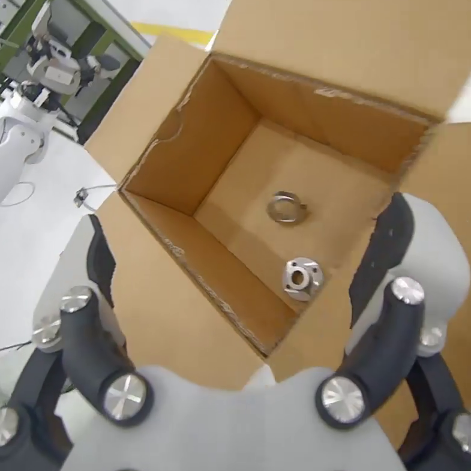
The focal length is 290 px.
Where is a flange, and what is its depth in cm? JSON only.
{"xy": [301, 276], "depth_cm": 37.4}
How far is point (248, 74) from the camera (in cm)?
36.7
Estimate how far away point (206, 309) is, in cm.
26.1
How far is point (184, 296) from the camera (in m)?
0.277
